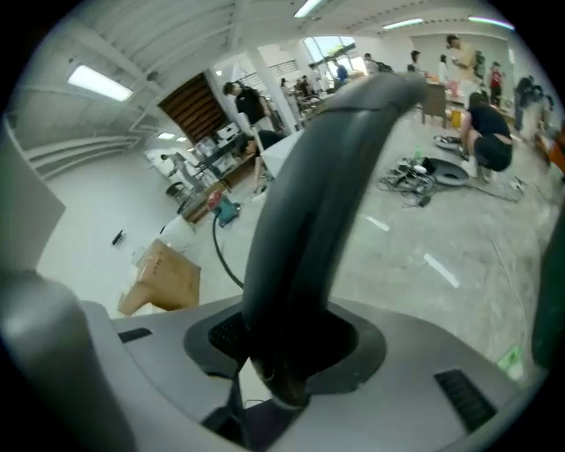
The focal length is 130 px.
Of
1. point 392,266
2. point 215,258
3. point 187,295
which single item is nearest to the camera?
point 392,266

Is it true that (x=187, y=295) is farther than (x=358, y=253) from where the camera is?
Yes

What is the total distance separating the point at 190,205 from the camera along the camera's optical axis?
3.056 meters

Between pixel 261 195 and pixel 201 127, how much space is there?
376.6cm

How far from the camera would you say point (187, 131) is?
119.96 inches

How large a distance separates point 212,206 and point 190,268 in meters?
0.834

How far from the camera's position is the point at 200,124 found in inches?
124.99

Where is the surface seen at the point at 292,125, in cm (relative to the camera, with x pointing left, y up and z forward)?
(-19.9, 249.9, 281.8)

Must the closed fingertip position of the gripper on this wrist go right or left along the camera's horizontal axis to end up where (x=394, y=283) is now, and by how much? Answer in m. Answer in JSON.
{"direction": "right", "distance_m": 0.616}

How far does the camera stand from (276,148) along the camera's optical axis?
115.0 centimetres

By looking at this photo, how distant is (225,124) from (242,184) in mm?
1996

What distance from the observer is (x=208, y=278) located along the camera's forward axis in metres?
1.321

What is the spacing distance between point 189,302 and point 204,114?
474.5 centimetres

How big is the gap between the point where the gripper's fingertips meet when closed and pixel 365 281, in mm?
789

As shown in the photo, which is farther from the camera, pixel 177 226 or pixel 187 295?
pixel 177 226

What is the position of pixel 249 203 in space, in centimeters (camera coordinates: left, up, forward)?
(52.8, 35.9, 195.2)

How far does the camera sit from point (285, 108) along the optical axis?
251.1cm

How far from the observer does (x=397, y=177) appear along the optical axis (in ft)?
2.952

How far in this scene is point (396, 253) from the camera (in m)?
0.671

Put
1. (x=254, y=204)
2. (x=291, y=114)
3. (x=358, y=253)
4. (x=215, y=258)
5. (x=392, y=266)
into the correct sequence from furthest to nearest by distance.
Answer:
(x=291, y=114), (x=254, y=204), (x=215, y=258), (x=358, y=253), (x=392, y=266)

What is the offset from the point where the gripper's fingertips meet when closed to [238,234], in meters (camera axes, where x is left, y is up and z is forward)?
(0.544, -0.031, 1.454)

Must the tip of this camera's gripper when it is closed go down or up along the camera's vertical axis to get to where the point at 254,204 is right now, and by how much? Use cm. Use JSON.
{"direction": "up", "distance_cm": 37.9}

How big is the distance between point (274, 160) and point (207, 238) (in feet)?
5.252

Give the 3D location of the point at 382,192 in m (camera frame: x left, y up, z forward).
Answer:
(-0.855, 0.309, 0.993)

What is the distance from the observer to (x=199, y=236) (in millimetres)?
2137

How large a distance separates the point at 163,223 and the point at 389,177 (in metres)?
3.808

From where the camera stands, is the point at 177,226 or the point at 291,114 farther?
the point at 291,114
